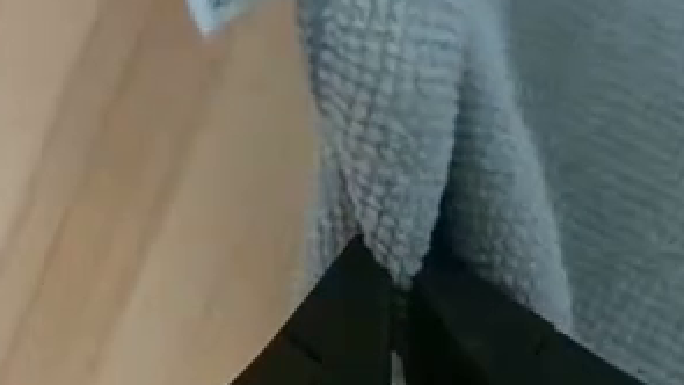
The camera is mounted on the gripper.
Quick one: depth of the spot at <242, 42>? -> Approx. 11.9 centimetres.
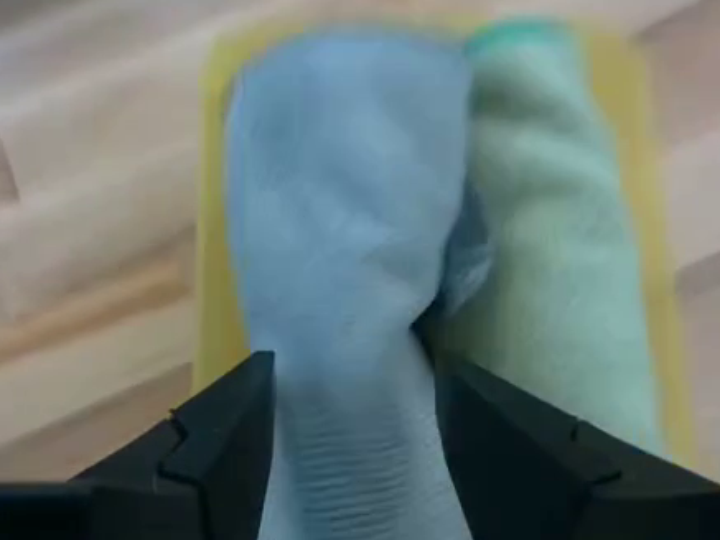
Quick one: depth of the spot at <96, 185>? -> Approx. 20.7 centimetres.
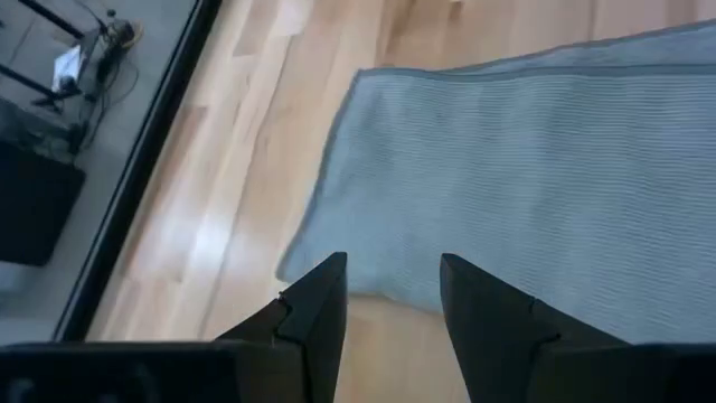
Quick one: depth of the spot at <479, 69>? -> Approx. 22.5 centimetres.
